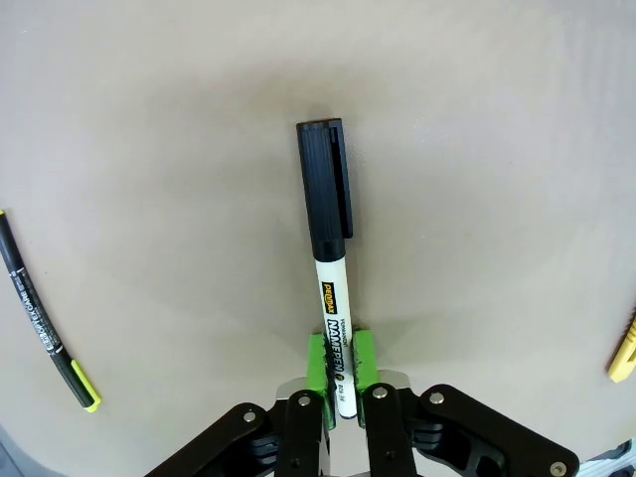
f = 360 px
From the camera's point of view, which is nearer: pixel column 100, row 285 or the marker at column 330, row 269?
marker at column 330, row 269

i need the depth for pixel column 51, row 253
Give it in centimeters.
14.8

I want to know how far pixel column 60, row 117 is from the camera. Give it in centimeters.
12.4

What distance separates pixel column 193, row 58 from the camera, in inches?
4.6

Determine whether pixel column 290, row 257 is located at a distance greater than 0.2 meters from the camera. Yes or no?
No

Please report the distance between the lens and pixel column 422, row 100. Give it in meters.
0.119

